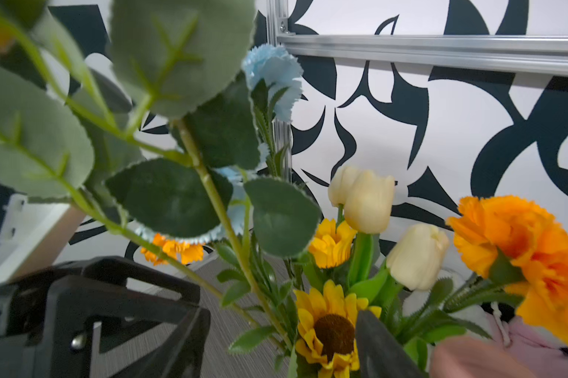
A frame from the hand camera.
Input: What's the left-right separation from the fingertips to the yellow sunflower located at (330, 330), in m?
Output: Best guess: 0.03 metres right.
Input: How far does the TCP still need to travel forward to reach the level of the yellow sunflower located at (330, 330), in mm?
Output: Close to 58 millimetres.
